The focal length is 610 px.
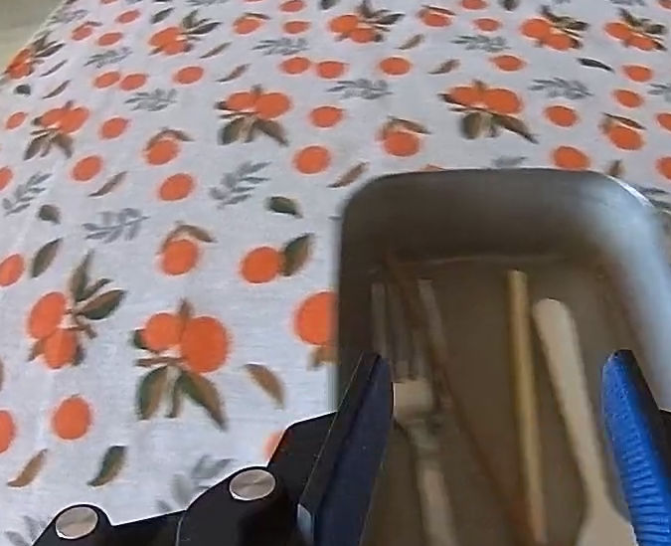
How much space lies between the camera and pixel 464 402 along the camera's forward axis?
0.231m

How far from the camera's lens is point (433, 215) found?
0.819 feet

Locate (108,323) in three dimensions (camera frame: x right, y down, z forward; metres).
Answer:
(-0.108, 0.025, 0.275)

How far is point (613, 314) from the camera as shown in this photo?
243 mm

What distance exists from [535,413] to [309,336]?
98 millimetres

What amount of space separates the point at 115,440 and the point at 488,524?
0.496ft

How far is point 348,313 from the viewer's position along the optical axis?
222 mm

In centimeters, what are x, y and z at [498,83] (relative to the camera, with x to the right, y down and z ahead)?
(9.9, -11.9, 35.9)

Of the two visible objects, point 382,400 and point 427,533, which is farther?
point 427,533

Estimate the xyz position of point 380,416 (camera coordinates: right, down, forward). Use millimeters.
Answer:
(7, 26, 110)

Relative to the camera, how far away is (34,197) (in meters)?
0.334

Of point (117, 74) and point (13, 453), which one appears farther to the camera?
point (117, 74)

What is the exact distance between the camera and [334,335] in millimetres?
195

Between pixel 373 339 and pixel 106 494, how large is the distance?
0.420 feet

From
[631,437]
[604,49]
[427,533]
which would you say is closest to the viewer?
[631,437]

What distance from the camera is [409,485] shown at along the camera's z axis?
0.697 feet

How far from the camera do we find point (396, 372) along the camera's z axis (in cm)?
24.2

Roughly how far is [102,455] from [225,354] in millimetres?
70

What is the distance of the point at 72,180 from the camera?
1.116ft

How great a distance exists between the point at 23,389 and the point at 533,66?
353 mm

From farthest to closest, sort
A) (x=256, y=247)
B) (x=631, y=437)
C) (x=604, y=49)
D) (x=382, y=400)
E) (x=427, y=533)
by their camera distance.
(x=604, y=49), (x=256, y=247), (x=427, y=533), (x=382, y=400), (x=631, y=437)

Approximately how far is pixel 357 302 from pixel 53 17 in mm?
439
